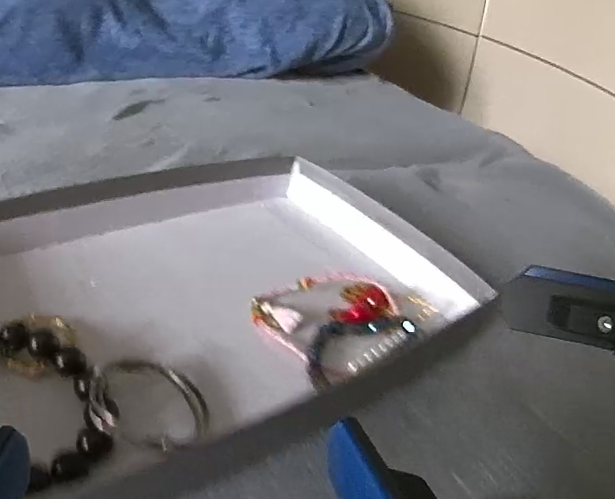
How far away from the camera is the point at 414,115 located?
82.5cm

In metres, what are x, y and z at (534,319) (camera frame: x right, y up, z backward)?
(0.079, -0.021, -0.154)

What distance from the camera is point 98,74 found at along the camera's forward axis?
761 mm

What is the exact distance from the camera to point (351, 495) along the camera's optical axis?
0.09m

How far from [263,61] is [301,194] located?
0.59 meters

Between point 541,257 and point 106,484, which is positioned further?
point 541,257

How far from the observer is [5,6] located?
0.66 metres

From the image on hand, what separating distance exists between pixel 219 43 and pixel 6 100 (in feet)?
1.42

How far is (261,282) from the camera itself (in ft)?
0.93

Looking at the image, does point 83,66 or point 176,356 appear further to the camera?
point 83,66

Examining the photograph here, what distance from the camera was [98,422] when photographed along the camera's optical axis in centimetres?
16.2

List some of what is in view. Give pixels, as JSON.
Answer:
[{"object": "black bead bracelet", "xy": [10, 393]}]

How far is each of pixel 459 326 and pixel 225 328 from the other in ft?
0.40

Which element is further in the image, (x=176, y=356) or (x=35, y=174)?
(x=35, y=174)

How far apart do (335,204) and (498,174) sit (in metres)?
0.37

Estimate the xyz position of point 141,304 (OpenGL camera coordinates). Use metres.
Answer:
(-0.086, -0.028, -0.243)

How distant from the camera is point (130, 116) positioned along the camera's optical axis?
0.52 metres

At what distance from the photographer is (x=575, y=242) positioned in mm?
492
